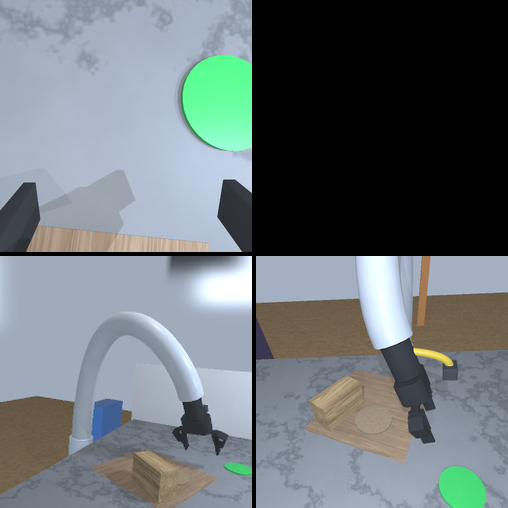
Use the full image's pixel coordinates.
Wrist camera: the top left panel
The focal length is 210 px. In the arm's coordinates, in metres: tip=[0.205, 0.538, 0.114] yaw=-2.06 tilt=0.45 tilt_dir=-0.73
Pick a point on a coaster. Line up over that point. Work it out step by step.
Coaster: at (227, 103)
Spot straight below the gripper: (114, 186)
Error right in the picture ≈ 0.099 m
Error up in the picture ≈ 0.067 m
Picture right, in the arm's axes = (cos(yaw), sin(yaw)) = (cos(-2.06), sin(-2.06)) = (-0.470, -0.883)
Picture up, in the arm's axes = (-sin(yaw), cos(yaw)) = (0.883, -0.470)
Move = error right × picture right + error up × picture up = 0.099 × (-0.470, -0.883) + 0.067 × (0.883, -0.470) = (0.013, -0.119) m
Target = tip + move = (0.205, 0.538) + (0.013, -0.119) = (0.218, 0.419) m
Distance to move = √(0.013² + (-0.119)²) = 0.120 m
Already lined up (within 0.02 m)? 0.120 ≥ 0.02, so no
